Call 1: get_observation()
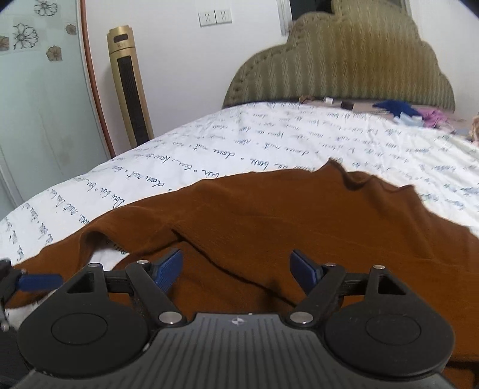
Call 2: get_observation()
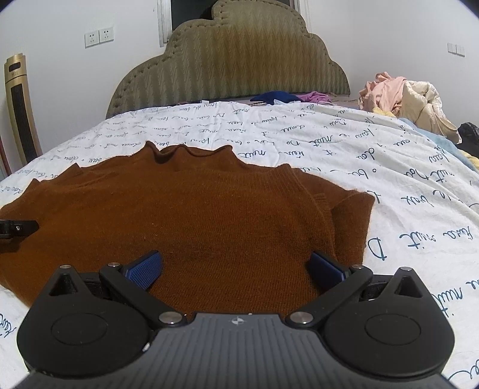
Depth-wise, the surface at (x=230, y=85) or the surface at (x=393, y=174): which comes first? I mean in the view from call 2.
the surface at (x=393, y=174)

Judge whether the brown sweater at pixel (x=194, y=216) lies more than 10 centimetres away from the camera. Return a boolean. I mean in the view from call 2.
true

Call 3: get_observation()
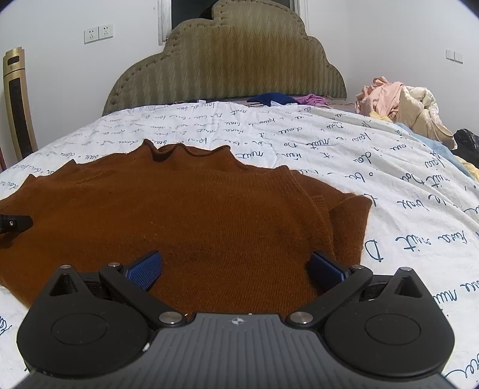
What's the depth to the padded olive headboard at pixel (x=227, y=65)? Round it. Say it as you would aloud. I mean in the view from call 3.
one hundred twenty-one centimetres

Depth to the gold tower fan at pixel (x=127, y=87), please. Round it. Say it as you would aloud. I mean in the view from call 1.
eighty-four centimetres

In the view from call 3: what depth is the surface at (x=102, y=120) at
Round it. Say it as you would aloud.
fifty-six centimetres

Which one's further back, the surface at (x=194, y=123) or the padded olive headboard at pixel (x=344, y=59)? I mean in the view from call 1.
the padded olive headboard at pixel (x=344, y=59)

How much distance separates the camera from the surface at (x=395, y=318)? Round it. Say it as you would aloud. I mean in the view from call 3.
five centimetres

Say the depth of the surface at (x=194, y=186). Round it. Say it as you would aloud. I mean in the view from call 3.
twenty-three centimetres

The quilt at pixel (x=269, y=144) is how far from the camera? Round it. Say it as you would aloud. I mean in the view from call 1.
forty-five centimetres

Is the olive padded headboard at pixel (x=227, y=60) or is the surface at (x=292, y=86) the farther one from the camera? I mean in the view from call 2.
the surface at (x=292, y=86)

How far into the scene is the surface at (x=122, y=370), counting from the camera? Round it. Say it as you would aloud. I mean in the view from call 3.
three centimetres

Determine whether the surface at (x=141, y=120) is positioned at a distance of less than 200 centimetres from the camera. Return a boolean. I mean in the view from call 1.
true

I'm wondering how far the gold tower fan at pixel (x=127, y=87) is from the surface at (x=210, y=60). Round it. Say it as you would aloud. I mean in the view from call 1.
forty-six centimetres

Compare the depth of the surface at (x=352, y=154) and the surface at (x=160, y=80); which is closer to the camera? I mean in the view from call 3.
the surface at (x=352, y=154)

